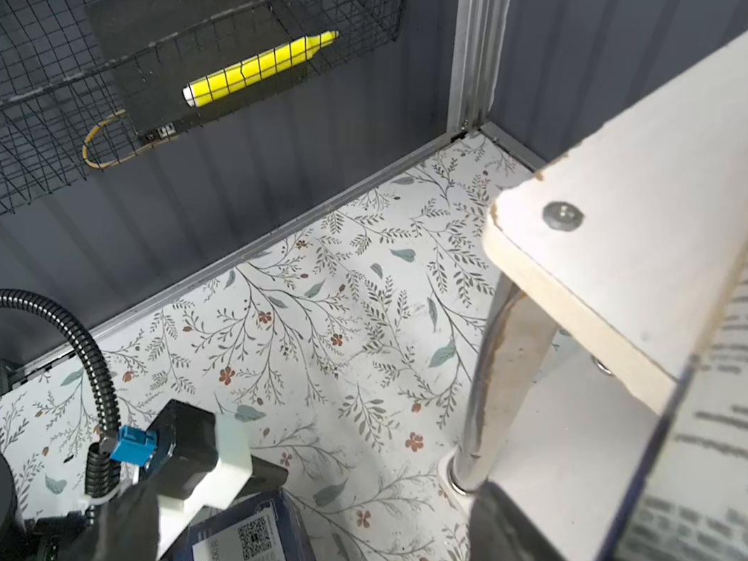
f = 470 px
(1) Operator here: in the gripper camera, should I jog up or down to aim at the yellow marker?
Solution: Up.
(2) Tell me the distance from the viewpoint to the yellow marker.
Solution: 33.6 cm.
